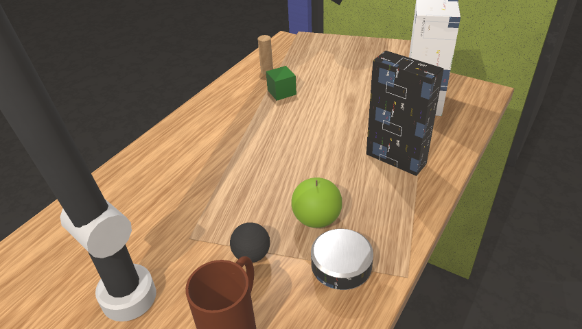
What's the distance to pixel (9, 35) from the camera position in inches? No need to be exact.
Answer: 16 in
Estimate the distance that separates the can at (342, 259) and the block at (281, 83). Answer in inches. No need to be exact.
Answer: 18 in
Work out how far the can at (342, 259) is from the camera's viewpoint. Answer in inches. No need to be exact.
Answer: 26 in
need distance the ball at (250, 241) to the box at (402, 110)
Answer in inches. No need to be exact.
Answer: 12 in
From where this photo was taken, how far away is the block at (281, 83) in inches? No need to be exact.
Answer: 39 in
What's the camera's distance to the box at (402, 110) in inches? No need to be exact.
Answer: 30 in
